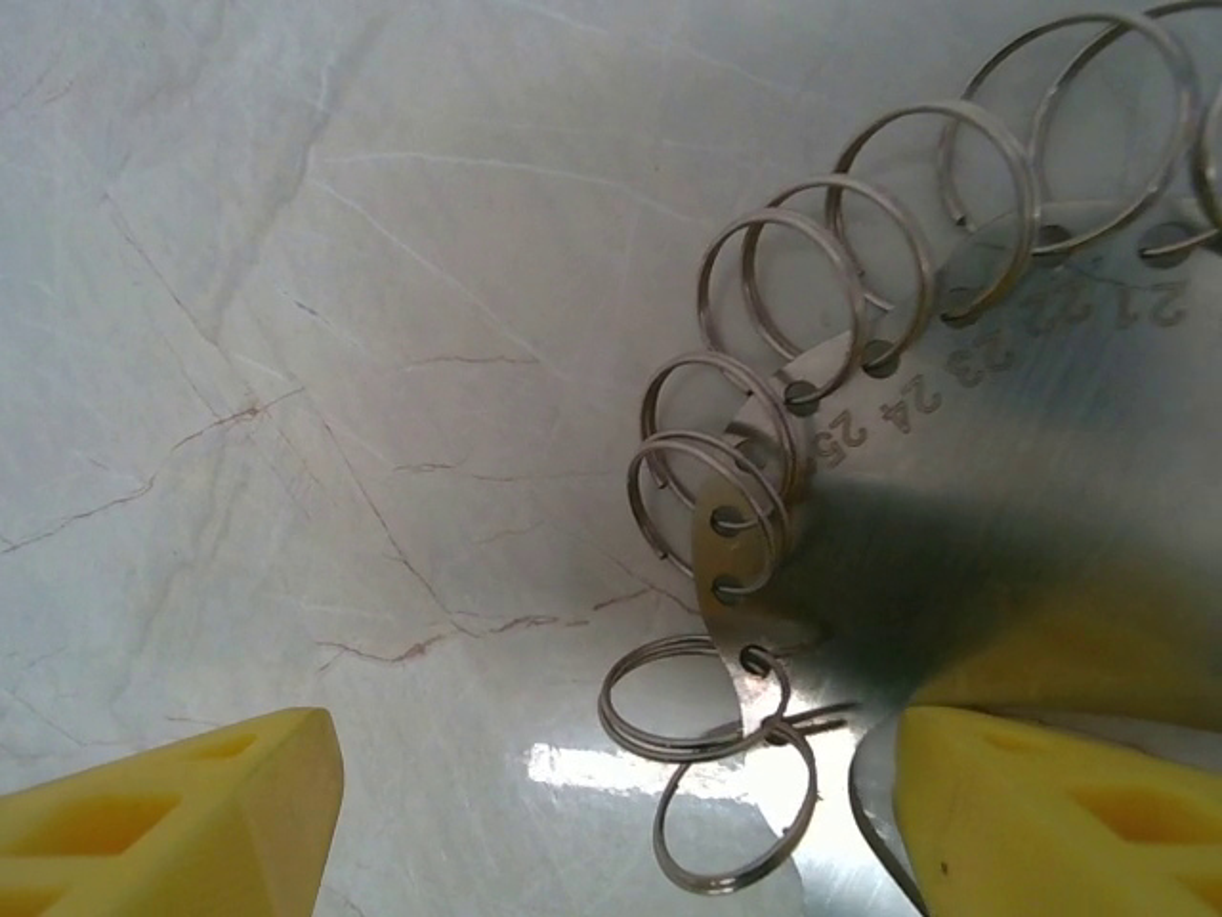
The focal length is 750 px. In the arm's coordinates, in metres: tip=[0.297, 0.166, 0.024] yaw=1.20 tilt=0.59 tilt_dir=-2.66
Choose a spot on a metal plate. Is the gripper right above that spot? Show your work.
Metal plate: at (1007, 545)
Spot straight below the gripper: (659, 701)
Offset right in the picture ~ 0.043 m
Offset up in the picture ~ 0.027 m
Picture right, in the arm's axes = (cos(yaw), sin(yaw)) = (cos(1.20), sin(1.20)) = (0.362, 0.932)
Picture up, in the arm's axes = (-sin(yaw), cos(yaw)) = (-0.932, 0.362)
Move = offset right * picture right + offset up * picture up = 0.043 * (0.362, 0.932) + 0.027 * (-0.932, 0.362) = (-0.010, 0.050) m
New position = tip + move = (0.297, 0.166) + (-0.010, 0.050) = (0.287, 0.216) m
Length of the move = sqrt((-0.010)**2 + 0.050**2) = 0.051 m
Lined up (within 0.02 m)? 0.051 >= 0.02, so no
